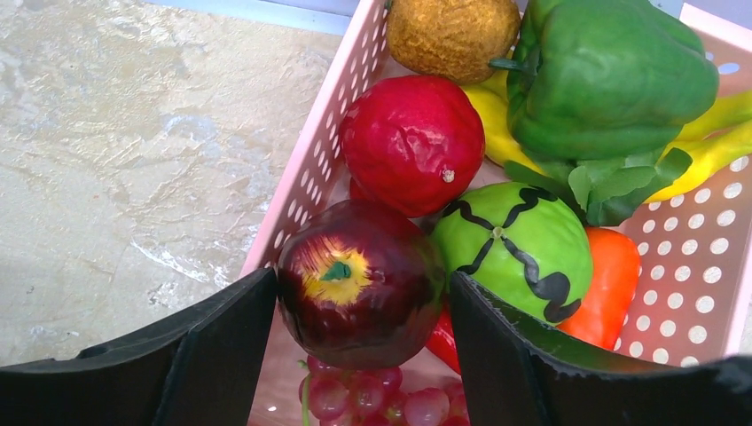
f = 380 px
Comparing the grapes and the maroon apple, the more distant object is the grapes.
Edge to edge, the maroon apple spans 6.3 cm.
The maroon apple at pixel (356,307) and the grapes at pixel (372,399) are 7.7 cm apart.
